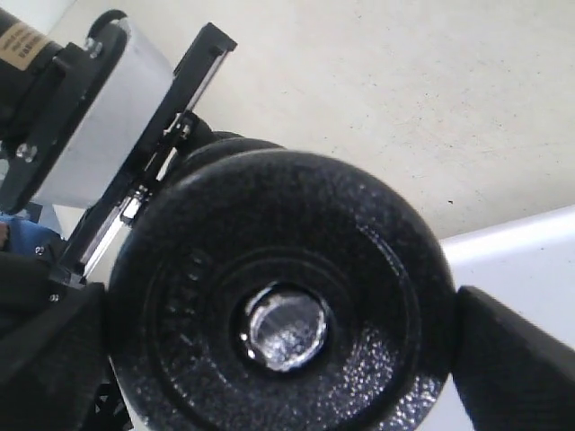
Looking at the dumbbell bar, how wide is it?
It measures about 1.5 cm.
What's the depth of the plate in this frame?
It's roughly 9.0 cm from the lens.
How much distance separates the camera from the dumbbell bar?
8.8 cm.
